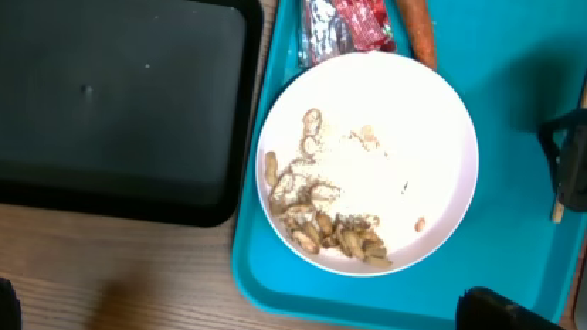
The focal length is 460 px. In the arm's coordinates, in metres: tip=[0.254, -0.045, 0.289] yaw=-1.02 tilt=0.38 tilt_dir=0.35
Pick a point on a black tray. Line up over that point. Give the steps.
Black tray: pixel (84, 78)
Spot straight below the gripper: (209, 154)
Gap right in the picture ≈ -0.103 m
Gap up in the picture ≈ 0.062 m
Picture right, in the arm's axes = (cos(yaw), sin(yaw)) = (cos(-1.02), sin(-1.02)) = (0.523, -0.852)
Picture up, in the arm's axes = (-sin(yaw), cos(yaw)) = (0.852, 0.523)
Move = gap right × picture right + gap up × picture up = -0.103 × (0.523, -0.852) + 0.062 × (0.852, 0.523) = (-0.001, 0.120) m
Goal = tip + move = (0.254, -0.045) + (-0.001, 0.120) = (0.253, 0.075) m
Length of the move = √((-0.001)² + 0.120²) = 0.120 m
Lined up to begin with (within 0.02 m)? 0.120 ≥ 0.02, so no
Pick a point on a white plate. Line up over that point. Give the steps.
White plate: pixel (423, 156)
Spot straight below the gripper: (209, 154)
Gap right in the picture ≈ 0.183 m
Gap up in the picture ≈ -0.001 m
Picture right, in the arm's axes = (cos(yaw), sin(yaw)) = (cos(-1.02), sin(-1.02)) = (0.523, -0.852)
Picture up, in the arm's axes = (-sin(yaw), cos(yaw)) = (0.852, 0.523)
Move = gap right × picture right + gap up × picture up = 0.183 × (0.523, -0.852) + (-0.001) × (0.852, 0.523) = (0.095, -0.156) m
Goal = tip + move = (0.254, -0.045) + (0.095, -0.156) = (0.349, -0.201) m
Length of the move = √(0.095² + (-0.156)²) = 0.183 m
Lined up to begin with (within 0.02 m)? 0.183 ≥ 0.02, so no
